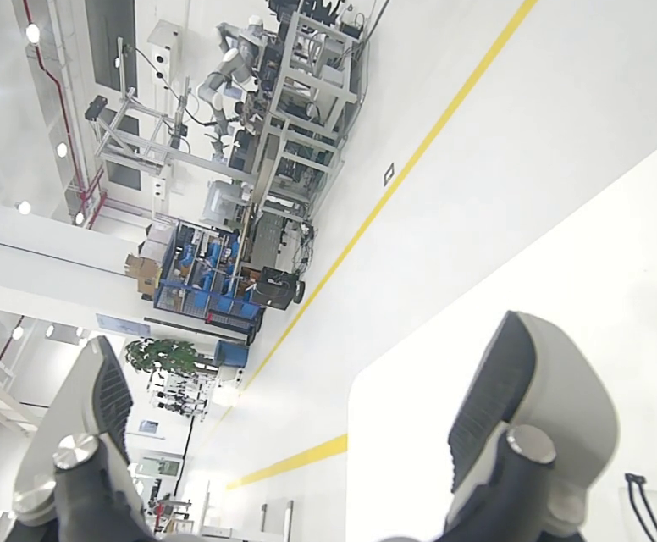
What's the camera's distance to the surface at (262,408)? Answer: Around 4.070 metres
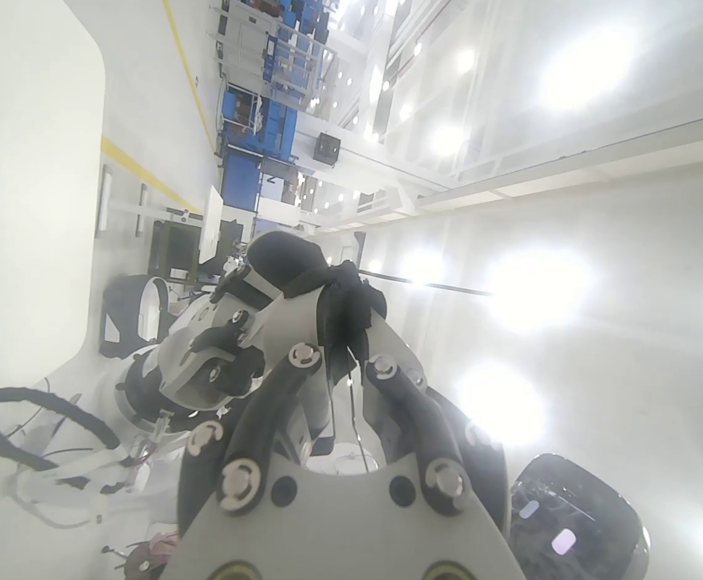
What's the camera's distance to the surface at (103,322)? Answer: Around 2.079 metres
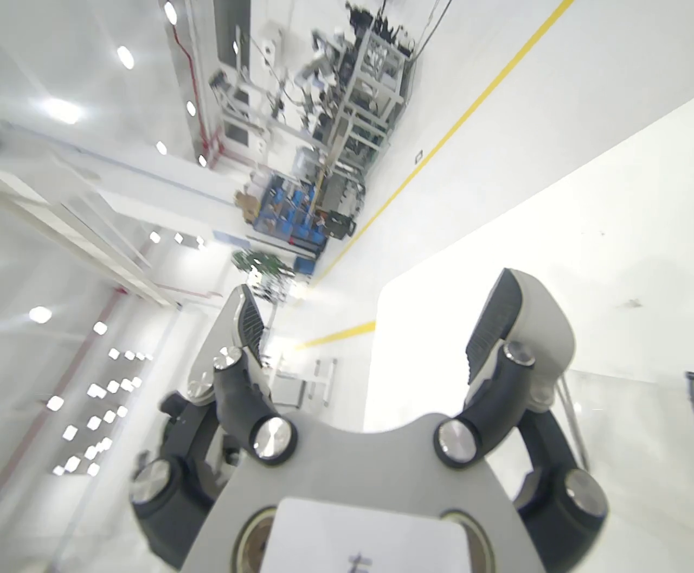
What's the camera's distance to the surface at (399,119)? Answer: Around 3.524 metres
